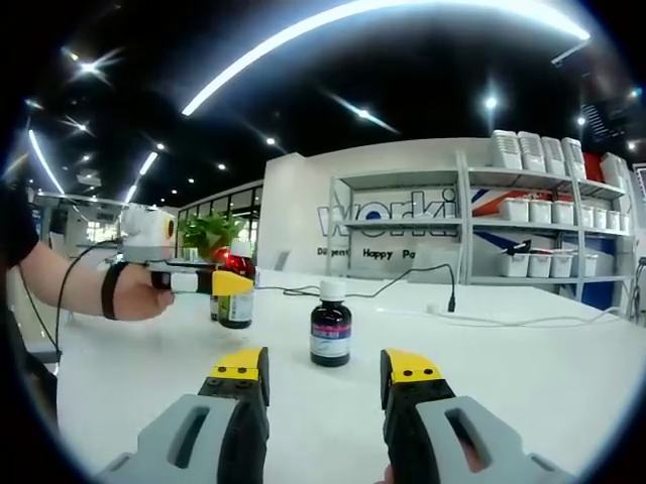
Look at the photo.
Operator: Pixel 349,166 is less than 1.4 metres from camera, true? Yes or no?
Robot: No.
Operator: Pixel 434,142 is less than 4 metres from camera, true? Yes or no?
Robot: Yes.
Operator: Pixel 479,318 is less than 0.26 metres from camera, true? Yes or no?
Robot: No.
